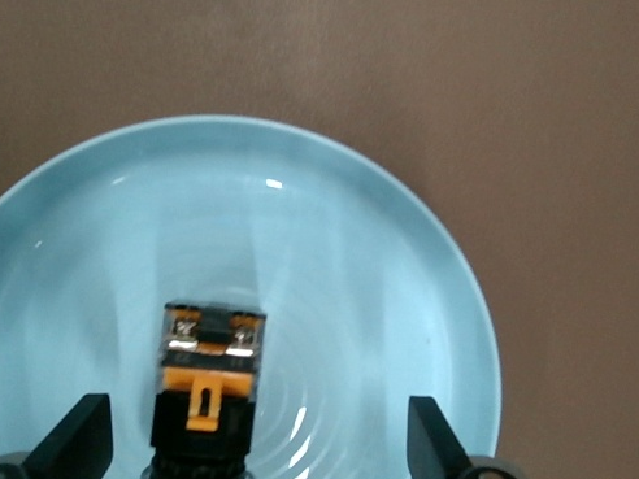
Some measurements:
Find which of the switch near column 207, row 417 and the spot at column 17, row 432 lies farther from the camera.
the spot at column 17, row 432

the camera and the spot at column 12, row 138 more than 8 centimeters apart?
yes

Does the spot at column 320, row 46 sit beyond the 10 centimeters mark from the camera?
yes

